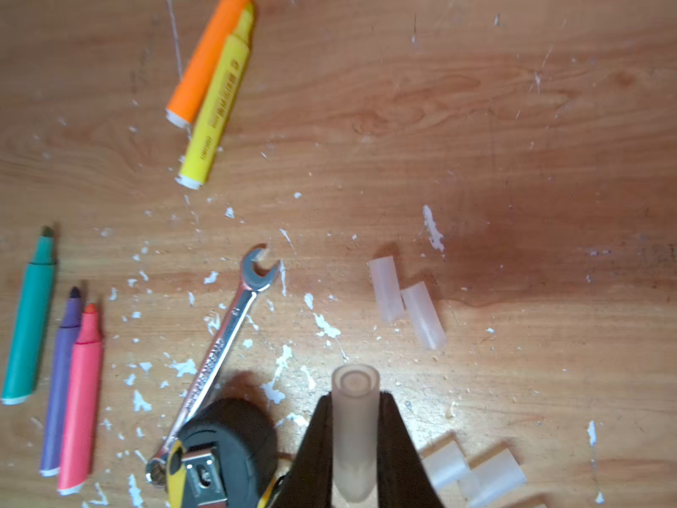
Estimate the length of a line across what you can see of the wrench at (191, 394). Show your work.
Actual span ≈ 15.4 cm
Opposite edges: (146, 480), (257, 272)
Span in the image = √((257 - 146)² + (480 - 272)²) = 236 px
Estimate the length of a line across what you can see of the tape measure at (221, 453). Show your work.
Actual span ≈ 6.0 cm
Opposite edges: (170, 453), (276, 453)
Span in the image = 276 - 170 = 106 px
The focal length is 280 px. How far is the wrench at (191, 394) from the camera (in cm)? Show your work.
Depth = focal length · actual span / span in the image = 280 · 15.4 / 236 = 18.3 cm
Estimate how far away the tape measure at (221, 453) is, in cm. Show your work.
Depth = focal length · actual span / span in the image = 280 · 6.0 / 106 = 15.8 cm
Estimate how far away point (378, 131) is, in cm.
18.5
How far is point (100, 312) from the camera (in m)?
0.213
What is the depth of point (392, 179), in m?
0.183
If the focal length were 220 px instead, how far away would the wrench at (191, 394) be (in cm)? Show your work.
Depth = focal length · actual span / span in the image = 220 · 15.4 / 236 = 14.4 cm
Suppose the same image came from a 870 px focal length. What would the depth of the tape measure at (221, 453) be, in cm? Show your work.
Depth = focal length · actual span / span in the image = 870 · 6.0 / 106 = 49.2 cm
